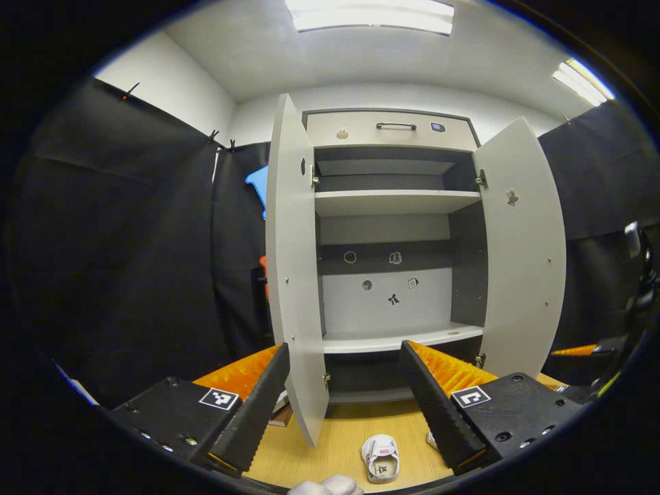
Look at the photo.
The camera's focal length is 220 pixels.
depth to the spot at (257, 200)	104.5 cm
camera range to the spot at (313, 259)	47.4 cm
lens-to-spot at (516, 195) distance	34.8 cm
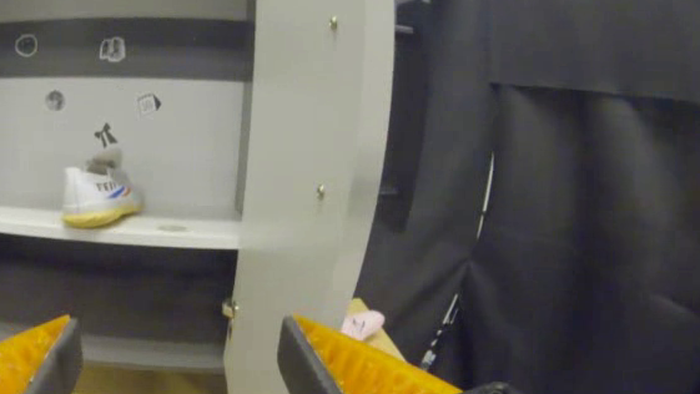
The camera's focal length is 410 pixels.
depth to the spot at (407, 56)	97.7 cm
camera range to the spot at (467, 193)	116.4 cm
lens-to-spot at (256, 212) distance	35.7 cm
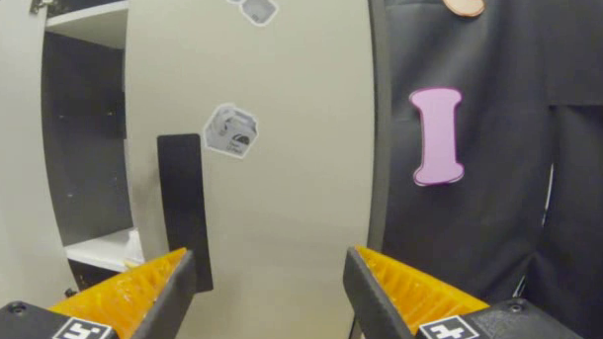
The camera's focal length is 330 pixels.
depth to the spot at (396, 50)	80.3 cm
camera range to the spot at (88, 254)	42.7 cm
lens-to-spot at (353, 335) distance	40.5 cm
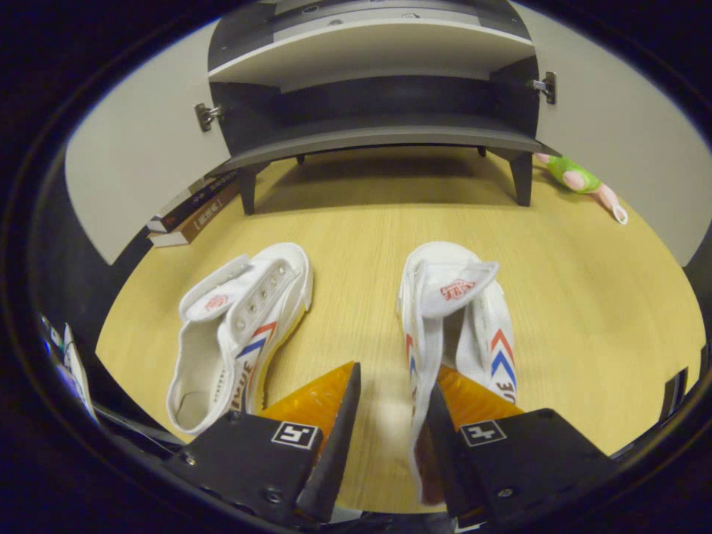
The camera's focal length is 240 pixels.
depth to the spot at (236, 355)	13.3 cm
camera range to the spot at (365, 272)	24.8 cm
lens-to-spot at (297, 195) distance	41.2 cm
